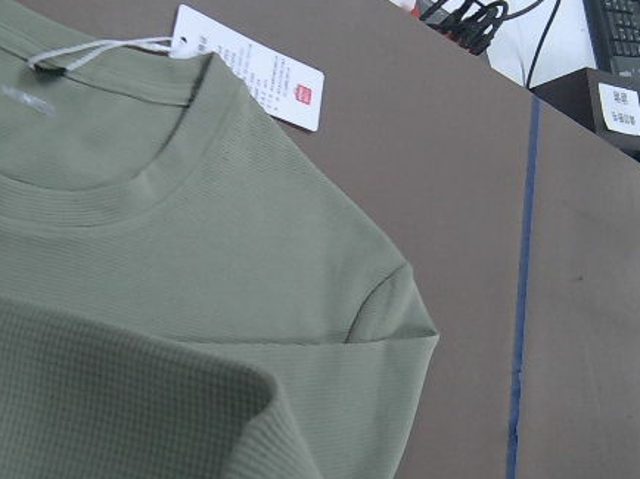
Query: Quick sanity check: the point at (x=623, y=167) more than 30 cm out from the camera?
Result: yes
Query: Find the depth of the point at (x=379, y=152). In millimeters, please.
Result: 448 mm
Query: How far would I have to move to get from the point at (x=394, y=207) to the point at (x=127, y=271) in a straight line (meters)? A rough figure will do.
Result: 0.19 m
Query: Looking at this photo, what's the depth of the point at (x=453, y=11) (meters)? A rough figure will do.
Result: 0.61 m
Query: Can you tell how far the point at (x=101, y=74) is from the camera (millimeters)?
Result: 335 mm
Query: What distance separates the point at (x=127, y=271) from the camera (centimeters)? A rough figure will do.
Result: 33 cm
